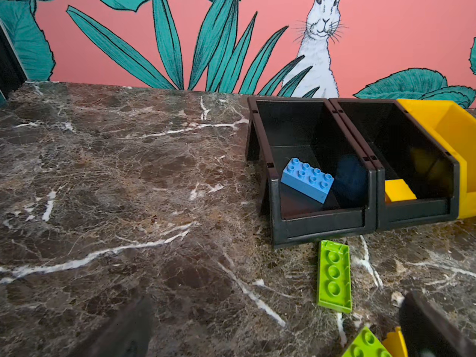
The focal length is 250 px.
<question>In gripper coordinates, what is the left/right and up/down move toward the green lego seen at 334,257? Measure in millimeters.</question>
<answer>69 mm right; 123 mm down</answer>
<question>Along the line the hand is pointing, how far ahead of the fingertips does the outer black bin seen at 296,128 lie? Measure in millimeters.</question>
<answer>304 mm</answer>
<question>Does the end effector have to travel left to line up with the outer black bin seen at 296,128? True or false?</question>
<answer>false</answer>
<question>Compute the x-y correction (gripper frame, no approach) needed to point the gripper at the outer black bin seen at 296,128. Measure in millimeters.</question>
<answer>40 mm right; 43 mm down</answer>
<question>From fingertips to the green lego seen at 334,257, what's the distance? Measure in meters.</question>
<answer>0.199 m</answer>
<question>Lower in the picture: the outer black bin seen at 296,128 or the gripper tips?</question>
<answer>the gripper tips</answer>
